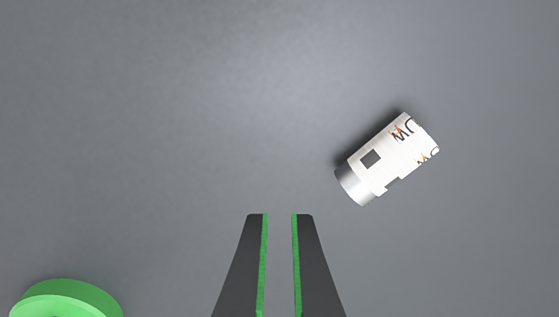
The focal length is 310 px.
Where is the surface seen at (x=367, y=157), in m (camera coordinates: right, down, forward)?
(0.057, -0.001, 0.198)

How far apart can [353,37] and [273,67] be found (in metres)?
0.053

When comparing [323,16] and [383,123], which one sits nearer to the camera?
[323,16]

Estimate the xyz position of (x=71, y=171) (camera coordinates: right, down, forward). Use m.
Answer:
(-0.152, 0.009, 0.223)

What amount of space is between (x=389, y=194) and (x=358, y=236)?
46 mm

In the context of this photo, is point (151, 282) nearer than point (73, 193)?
No

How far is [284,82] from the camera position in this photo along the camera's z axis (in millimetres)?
199

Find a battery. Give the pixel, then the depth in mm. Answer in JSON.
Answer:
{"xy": [385, 160], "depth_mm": 192}

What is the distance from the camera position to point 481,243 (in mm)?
265

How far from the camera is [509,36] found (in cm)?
19.1

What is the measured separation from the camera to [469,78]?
20.1cm

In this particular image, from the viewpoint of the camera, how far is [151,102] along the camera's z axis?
0.202 meters

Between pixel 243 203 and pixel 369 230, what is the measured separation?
0.108 meters

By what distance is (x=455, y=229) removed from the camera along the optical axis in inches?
10.13

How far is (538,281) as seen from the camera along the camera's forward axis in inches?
11.32

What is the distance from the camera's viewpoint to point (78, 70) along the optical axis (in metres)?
0.192

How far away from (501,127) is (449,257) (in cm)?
12.2

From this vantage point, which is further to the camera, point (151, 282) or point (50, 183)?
point (151, 282)
